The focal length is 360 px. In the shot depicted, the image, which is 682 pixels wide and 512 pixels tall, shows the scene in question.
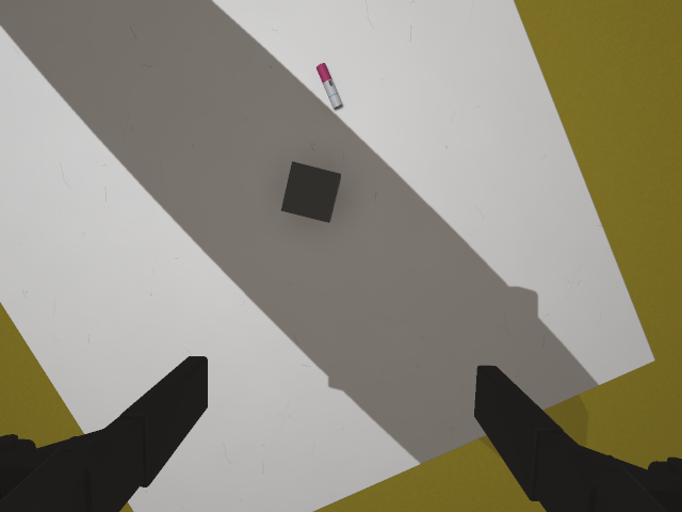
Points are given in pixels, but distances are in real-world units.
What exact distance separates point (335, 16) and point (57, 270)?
40.5 cm

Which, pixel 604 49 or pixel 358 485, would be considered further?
pixel 604 49

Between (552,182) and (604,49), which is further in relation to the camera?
(604,49)

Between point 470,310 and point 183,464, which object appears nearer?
point 470,310

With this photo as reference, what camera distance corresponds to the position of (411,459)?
0.430 metres

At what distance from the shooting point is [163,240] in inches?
15.53

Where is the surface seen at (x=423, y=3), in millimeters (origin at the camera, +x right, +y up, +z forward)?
(83, 254, 361)

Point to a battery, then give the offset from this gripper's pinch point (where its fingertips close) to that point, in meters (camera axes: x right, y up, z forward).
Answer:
[329, 85], offset (-0.011, 0.218, 0.235)

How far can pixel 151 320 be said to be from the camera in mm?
407

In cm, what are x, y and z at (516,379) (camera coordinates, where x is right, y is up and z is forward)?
(20.3, -14.3, 41.6)

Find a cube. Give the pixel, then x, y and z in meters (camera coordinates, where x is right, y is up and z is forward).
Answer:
[311, 192], at (-0.028, 0.060, 0.340)

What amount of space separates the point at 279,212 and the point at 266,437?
0.873ft

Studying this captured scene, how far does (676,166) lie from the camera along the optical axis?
1247mm

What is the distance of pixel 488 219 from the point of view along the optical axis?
0.391 meters

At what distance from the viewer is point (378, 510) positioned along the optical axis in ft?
4.695

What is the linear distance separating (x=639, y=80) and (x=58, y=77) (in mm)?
1599

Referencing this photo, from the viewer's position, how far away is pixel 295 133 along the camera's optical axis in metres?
0.379

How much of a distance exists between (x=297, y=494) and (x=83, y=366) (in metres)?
0.295

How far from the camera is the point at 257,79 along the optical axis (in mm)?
372
